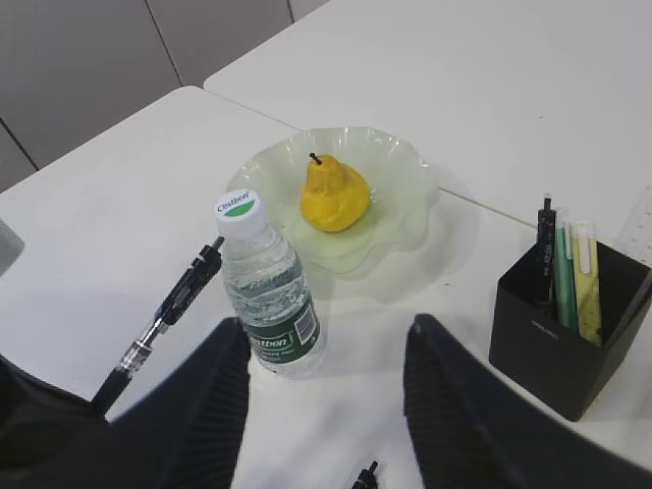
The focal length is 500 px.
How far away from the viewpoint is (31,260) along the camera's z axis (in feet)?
1.949

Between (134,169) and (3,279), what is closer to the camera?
(3,279)

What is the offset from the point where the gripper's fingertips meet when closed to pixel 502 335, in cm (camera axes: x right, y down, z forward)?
(12.8, 5.5, 24.3)

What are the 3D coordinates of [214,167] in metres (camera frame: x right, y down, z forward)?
(-0.150, -0.076, 0.662)

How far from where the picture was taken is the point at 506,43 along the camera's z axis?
2.510 ft

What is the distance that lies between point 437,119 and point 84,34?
89.2cm

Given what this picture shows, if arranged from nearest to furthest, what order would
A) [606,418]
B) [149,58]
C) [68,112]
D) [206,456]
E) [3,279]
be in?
1. [206,456]
2. [606,418]
3. [3,279]
4. [68,112]
5. [149,58]

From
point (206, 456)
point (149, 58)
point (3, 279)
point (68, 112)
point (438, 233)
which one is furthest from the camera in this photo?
point (149, 58)

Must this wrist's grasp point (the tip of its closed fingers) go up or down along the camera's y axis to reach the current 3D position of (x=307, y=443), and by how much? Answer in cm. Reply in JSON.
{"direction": "down", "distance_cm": 14.1}

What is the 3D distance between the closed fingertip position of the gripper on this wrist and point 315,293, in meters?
0.366

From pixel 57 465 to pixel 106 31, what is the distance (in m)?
1.298

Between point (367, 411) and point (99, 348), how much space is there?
0.875 ft

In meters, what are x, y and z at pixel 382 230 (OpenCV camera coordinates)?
(0.057, 0.006, 0.522)

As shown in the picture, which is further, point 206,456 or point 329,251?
point 329,251

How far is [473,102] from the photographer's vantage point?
0.671 meters

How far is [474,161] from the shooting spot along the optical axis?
58.4 cm

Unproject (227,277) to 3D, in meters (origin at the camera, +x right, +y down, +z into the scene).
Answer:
(-0.068, 0.036, 0.337)

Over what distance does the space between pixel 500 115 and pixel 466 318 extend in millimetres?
315

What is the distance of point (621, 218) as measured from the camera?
1.597ft

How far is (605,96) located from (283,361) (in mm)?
520

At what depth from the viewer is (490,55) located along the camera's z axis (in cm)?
74.8

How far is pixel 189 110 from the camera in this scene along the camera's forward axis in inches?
30.84

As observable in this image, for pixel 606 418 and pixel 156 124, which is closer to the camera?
pixel 606 418

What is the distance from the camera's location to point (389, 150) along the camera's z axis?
21.67 inches

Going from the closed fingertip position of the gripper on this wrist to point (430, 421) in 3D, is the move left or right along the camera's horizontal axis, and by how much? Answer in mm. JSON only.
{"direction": "right", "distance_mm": 21}

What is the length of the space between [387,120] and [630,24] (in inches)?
15.80

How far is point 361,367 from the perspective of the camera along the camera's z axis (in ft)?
1.380
